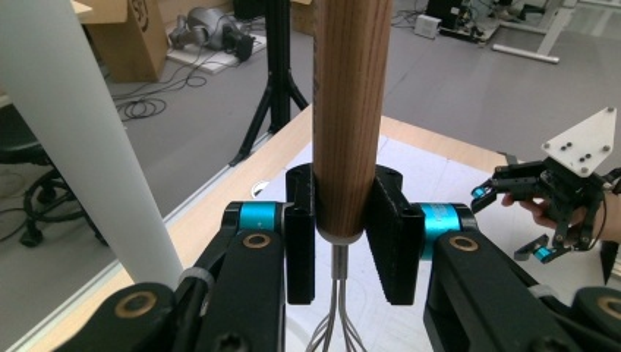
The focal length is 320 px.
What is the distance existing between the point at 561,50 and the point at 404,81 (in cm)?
174.4

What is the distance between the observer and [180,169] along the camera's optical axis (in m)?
1.443

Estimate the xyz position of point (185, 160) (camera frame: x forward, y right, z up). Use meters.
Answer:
(1.487, -0.588, 0.073)

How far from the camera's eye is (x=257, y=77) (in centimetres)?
212.3

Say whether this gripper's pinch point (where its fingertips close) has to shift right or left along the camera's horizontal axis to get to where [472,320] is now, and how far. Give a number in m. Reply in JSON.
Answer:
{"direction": "right", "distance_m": 0.018}

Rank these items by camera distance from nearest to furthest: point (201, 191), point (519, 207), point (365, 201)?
point (365, 201) → point (519, 207) → point (201, 191)

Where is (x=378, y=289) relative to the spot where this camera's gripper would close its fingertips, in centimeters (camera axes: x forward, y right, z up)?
(30.4, 8.0, -14.2)

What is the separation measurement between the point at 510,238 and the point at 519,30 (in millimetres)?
3578

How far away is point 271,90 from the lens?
1495mm

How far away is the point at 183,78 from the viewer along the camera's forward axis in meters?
2.040

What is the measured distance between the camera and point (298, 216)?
7.7 cm

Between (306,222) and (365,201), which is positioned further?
(365,201)

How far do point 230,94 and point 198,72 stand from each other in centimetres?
36.9

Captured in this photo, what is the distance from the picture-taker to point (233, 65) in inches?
86.66

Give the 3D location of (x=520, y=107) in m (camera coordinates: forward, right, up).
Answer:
(2.003, 1.333, 0.434)

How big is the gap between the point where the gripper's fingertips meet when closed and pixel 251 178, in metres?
0.467

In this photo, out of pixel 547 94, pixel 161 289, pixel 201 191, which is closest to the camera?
pixel 161 289

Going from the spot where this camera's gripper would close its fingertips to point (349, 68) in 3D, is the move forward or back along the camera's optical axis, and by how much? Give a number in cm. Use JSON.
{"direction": "back", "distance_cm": 3.6}

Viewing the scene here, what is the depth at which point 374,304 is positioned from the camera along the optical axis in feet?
1.320

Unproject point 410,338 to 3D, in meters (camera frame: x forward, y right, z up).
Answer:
(0.375, 0.119, -0.192)

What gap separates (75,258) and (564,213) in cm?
135.6

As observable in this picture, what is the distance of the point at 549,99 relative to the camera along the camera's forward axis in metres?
2.113

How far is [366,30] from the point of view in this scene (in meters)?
0.074

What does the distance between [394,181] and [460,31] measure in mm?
3284

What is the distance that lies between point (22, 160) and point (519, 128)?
224.5 cm

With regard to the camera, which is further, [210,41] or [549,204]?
[210,41]
